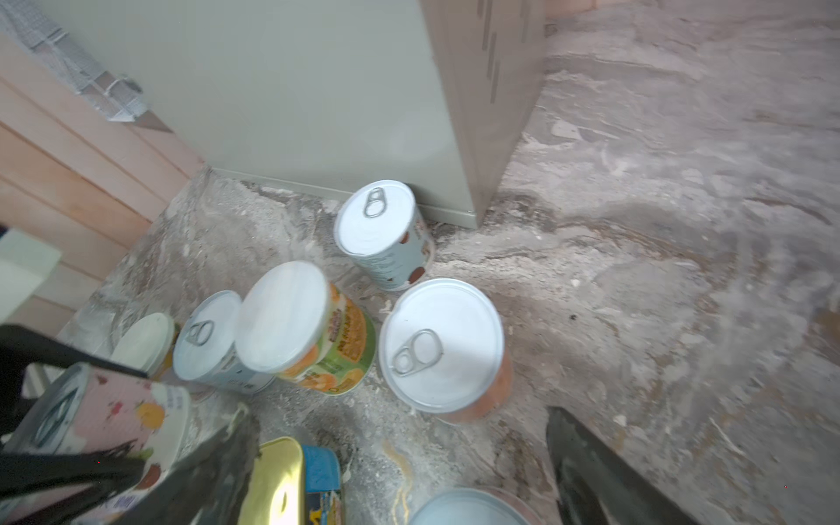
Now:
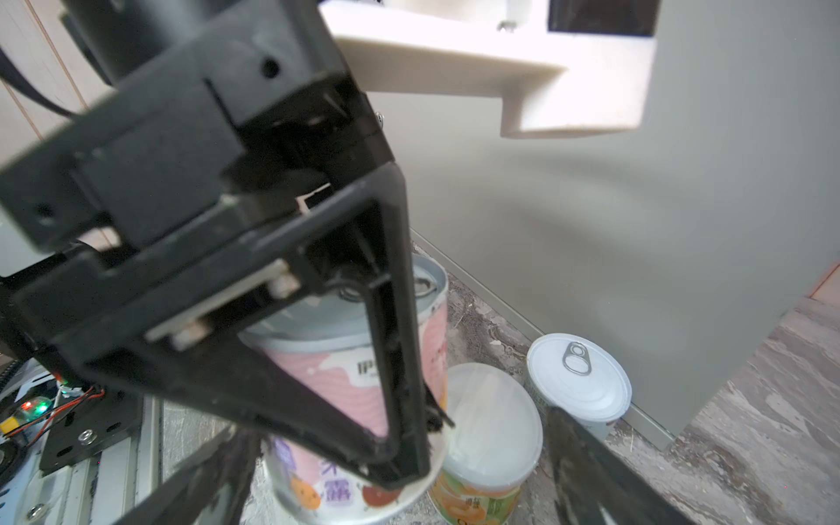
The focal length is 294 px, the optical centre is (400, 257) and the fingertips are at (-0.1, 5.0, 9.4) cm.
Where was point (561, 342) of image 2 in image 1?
[361, 198]
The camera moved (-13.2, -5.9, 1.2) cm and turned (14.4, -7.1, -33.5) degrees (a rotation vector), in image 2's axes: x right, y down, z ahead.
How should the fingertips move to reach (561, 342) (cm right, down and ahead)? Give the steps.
In image 1: (361, 198)
Lens distortion: small
Corrected for the turn = (361, 198) rotated by (-14.4, 7.1, 33.5) degrees = (413, 268)
Parallax in x = 413 - 561 = -148 px
Pixels from centre = 413 - 400 = 13 px
Depth = (focal length · move right - pixels from centre · move ahead) / parallax = (294 · (-13.2) - 13 · 1.2) / (-148) = (-3880.8 - 15.6) / (-148) = -3896.4 / (-148) = 26.3 cm
Right of the camera ≈ 14.5 cm
Down from the camera ≈ 7.2 cm
Offset = (right, down, depth) - fingertips = (14.5, 7.2, 26.3) - (-0.1, 5.0, 9.4) = (14.6, 2.2, 16.9) cm
Between the fingers? no
